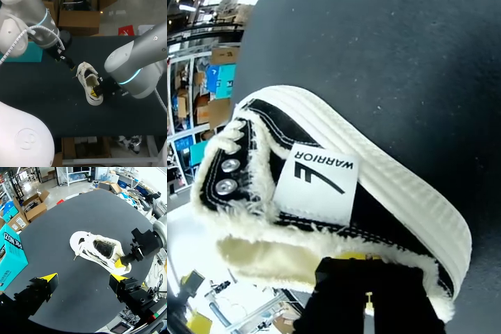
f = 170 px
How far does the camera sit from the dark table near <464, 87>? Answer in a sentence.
The dark table near <464, 87> sits about 5.8 centimetres away.

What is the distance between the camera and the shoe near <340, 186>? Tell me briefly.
Somewhere near 7.4 centimetres.

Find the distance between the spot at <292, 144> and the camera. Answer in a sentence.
I'd say 9.5 centimetres.

